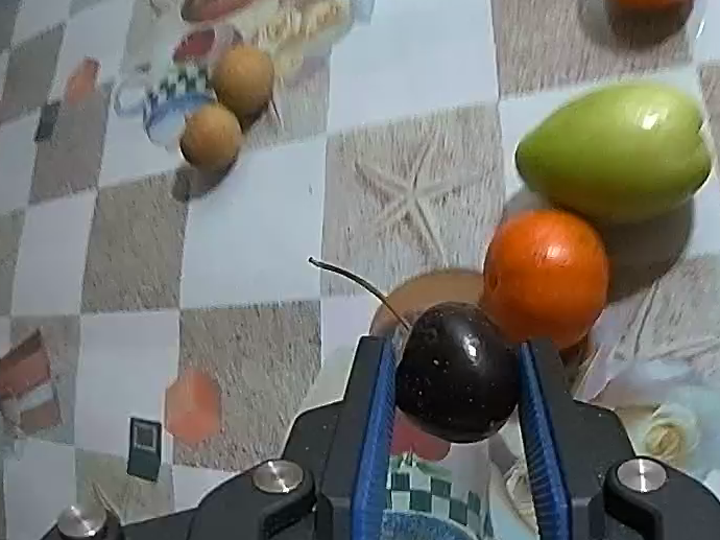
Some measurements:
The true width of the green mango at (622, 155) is 5 centimeters.
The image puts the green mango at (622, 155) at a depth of 16 centimeters.
